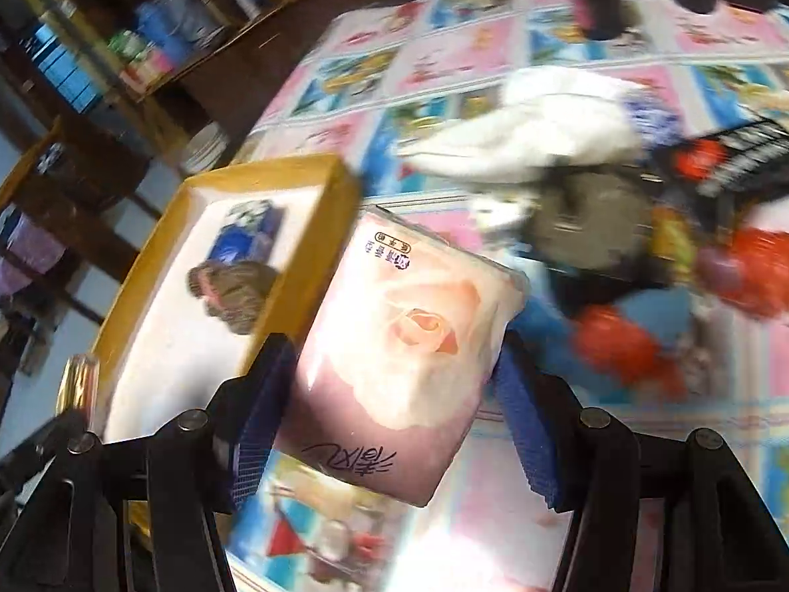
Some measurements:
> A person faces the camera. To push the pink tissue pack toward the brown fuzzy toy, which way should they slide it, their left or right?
right
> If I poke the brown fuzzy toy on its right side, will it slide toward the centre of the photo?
no
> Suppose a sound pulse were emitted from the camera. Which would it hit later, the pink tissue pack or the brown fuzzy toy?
the brown fuzzy toy
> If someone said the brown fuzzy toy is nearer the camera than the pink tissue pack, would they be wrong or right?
wrong
